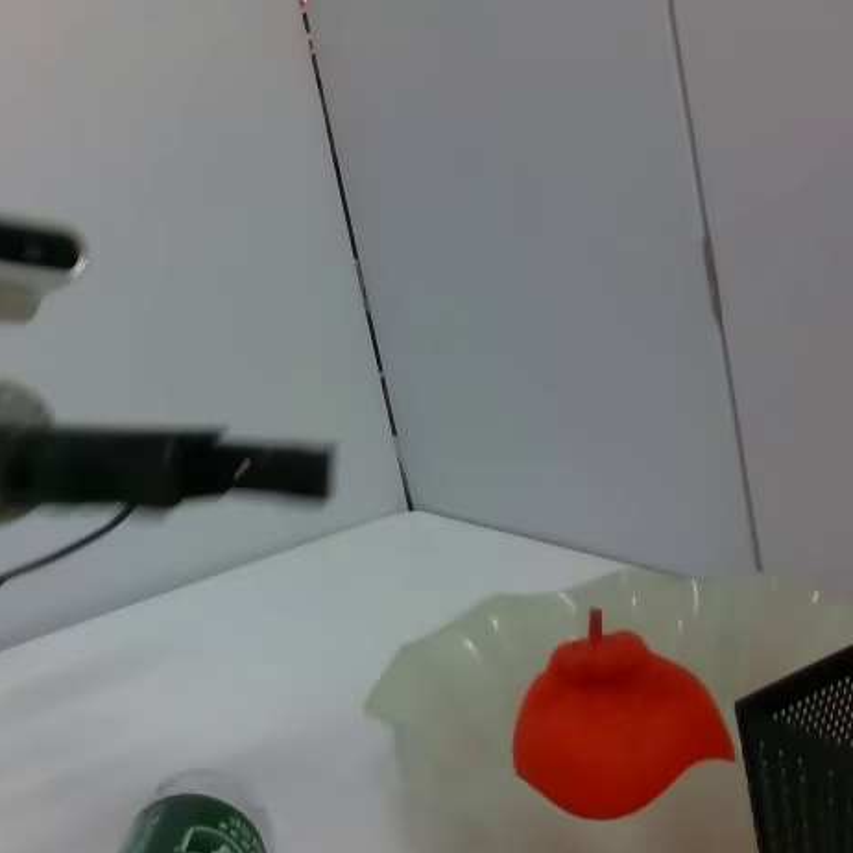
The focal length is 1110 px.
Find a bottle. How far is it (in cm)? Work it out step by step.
Pixel: (196, 848)
Endpoints: (130, 829), (268, 829)
Size in the image = 268 - 130 = 138 px
Actual size ≈ 5.6 cm
Distance from the camera = focal length × actual size / size in the image = 1110 × 5.6 / 138 = 45.0 cm
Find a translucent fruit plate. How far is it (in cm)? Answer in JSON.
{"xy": [484, 672], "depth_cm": 55.8}
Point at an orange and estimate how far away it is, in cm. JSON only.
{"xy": [615, 730], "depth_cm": 44.6}
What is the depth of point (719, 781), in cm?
39.5
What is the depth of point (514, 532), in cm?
89.5
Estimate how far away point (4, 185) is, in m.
0.873
